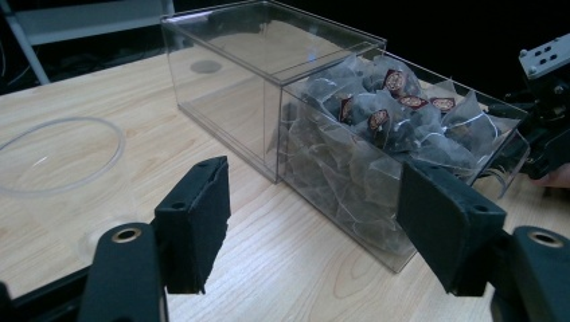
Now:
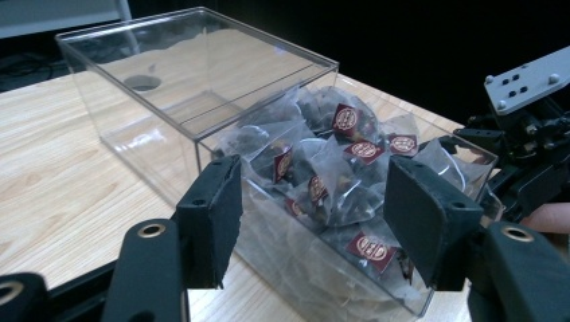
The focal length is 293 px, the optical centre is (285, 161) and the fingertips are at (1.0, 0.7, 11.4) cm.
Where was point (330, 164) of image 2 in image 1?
[385, 106]
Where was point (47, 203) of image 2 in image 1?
[144, 150]
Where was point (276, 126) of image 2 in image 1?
[341, 80]
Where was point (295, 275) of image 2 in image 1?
[351, 199]
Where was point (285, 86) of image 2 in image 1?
[343, 55]
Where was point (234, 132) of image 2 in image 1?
[307, 83]
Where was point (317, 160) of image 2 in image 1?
[375, 103]
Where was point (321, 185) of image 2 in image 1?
[381, 117]
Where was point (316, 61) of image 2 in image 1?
[367, 39]
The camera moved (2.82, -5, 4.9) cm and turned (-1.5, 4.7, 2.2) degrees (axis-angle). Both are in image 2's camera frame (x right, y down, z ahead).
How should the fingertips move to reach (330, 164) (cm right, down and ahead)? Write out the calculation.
Same point in image 1: (385, 106)
Lens distortion: small
Corrected for the turn = (385, 106) rotated by (1.5, -4.7, -2.2) degrees = (357, 96)
Shift in y = 96 - 164 = -68 px
Pixels from centre = 96 - 161 = -65 px
Depth = (focal length * move down - pixels from centre * move ahead) / shift = (293 * (-5) - (-65) * 4.9) / (-68) = (-1465 - (-318.5)) / (-68) = -1146.5 / (-68) = 16.9 cm
Right of the camera = (x - centre x) * depth / focal length = (330 - 285) * 16.9 / 293 = 2.6 cm
Down from the camera = (y - centre y) * depth / focal length = (164 - 161) * 16.9 / 293 = 0.2 cm
Offset = (right, down, depth) - fingertips = (2.6, 0.2, 16.9) - (1.0, 0.7, 11.4) = (1.6, -0.5, 5.5) cm
Between the fingers? no
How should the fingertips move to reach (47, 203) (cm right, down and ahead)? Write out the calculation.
Same point in image 1: (144, 150)
Lens distortion: small
Corrected for the turn = (144, 150) rotated by (1.5, -4.7, -2.2) degrees = (112, 148)
Shift in x = 112 - 47 = 65 px
Pixels from centre = 112 - 285 = -173 px
Depth = (focal length * move right - pixels from centre * move ahead) / shift = (293 * 2.82 - (-173) * 4.9) / 65 = (826.26 - (-847.7)) / 65 = 1673.96 / 65 = 25.8 cm
Right of the camera: about -21.2 cm
Down from the camera: about 3.7 cm
Offset = (right, down, depth) - fingertips = (-21.2, 3.7, 25.8) - (1.0, 0.7, 11.4) = (-22.2, 3.0, 14.4) cm
Between the fingers? no
